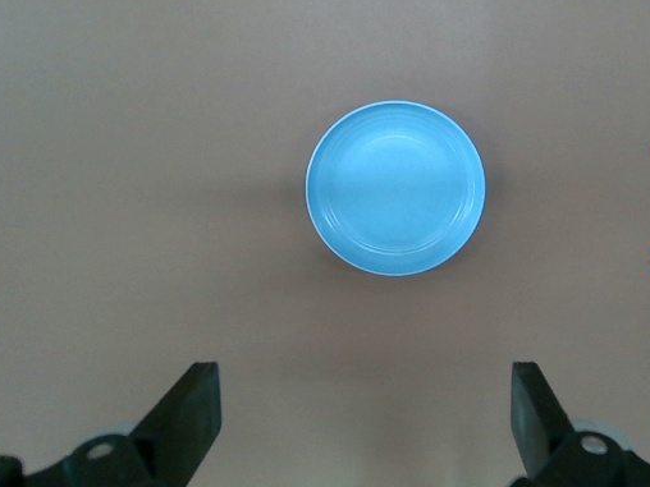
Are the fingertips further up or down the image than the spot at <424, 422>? In the image, the fingertips appear further up.
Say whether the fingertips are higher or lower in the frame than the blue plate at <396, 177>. In the frame, the fingertips appear lower than the blue plate at <396, 177>.
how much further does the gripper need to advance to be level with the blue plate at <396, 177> Still 40.4 centimetres.
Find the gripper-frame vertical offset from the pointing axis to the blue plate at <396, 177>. It's 3.7 centimetres up in the gripper's frame.
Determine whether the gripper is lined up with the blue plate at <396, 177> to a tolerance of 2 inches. Yes
